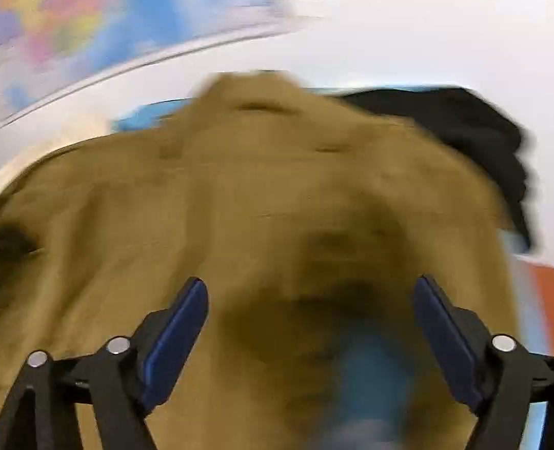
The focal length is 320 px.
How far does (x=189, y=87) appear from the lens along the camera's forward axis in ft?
1.523

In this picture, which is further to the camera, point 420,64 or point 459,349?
point 420,64

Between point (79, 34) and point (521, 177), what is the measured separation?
69.4 centimetres

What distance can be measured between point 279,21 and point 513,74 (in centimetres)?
33.8

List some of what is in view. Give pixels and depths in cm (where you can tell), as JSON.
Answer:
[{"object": "shirt", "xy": [230, 236]}, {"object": "black garment", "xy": [477, 134], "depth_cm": 27.1}]

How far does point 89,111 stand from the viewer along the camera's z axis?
53.1cm

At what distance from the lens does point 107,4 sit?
14.51 inches

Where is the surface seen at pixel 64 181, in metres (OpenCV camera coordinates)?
(-0.280, -0.050, 0.345)

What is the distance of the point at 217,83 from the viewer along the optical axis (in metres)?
0.368

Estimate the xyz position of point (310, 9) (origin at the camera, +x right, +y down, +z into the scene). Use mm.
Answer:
(37, -278, 340)

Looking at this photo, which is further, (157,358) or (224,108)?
(224,108)

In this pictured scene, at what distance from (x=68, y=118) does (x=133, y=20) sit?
30.9 centimetres

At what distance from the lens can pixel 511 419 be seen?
0.137 ft

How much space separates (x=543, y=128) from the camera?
0.346m

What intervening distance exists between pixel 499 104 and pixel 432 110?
140 millimetres

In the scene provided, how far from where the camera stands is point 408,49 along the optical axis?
1.125ft

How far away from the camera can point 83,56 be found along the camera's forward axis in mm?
447

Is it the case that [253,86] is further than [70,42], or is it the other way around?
[70,42]
